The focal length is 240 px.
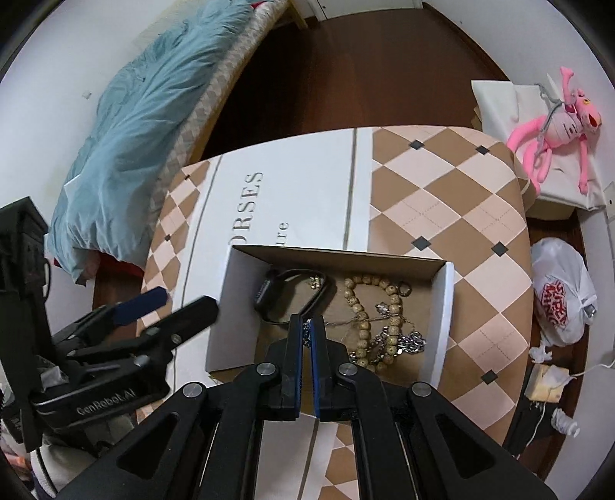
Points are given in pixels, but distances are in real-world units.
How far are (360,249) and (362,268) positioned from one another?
0.039 meters

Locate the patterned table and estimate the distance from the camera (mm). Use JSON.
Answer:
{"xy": [442, 200], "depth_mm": 204}

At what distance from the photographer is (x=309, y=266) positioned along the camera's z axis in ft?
0.724

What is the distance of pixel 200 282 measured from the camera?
0.991ft

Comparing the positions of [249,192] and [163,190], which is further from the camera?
[163,190]

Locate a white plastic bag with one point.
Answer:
(561, 296)

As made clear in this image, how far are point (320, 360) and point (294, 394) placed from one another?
1.9 centimetres

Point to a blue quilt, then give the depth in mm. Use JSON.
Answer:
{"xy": [134, 134], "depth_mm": 354}

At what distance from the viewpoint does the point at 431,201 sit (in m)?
0.209

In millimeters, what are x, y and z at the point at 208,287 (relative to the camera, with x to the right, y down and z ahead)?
(-129, 34, 294)

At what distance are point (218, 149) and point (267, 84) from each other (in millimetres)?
515

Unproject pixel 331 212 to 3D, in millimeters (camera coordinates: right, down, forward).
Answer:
(27, -54, 250)

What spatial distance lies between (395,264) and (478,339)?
11.2 cm

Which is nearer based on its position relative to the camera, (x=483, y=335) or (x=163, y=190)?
(x=483, y=335)

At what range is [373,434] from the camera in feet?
0.165

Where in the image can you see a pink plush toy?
[557,127]

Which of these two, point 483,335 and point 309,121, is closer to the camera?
point 483,335

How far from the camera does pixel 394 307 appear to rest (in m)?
0.189

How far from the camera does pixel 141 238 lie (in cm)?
39.1

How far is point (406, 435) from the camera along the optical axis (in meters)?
0.059

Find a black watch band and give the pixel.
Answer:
[288,296]

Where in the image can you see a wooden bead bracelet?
(361,323)

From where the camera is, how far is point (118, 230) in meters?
0.347
